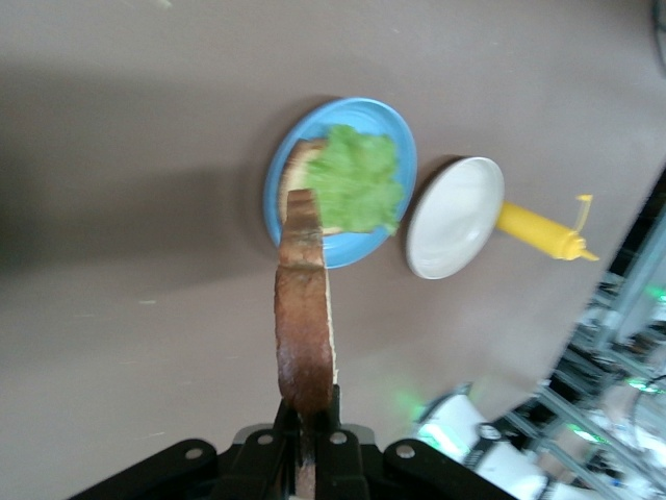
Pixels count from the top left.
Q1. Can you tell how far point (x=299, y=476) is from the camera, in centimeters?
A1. Approximately 13.0 cm

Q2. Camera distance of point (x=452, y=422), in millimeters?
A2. Approximately 920 mm

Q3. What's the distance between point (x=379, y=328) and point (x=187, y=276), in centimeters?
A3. Approximately 34.5 cm

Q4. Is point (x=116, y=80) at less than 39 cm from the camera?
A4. Yes

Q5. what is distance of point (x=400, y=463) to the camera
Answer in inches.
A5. Approximately 4.1 in

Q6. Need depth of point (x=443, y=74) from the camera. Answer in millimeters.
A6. Approximately 491 mm

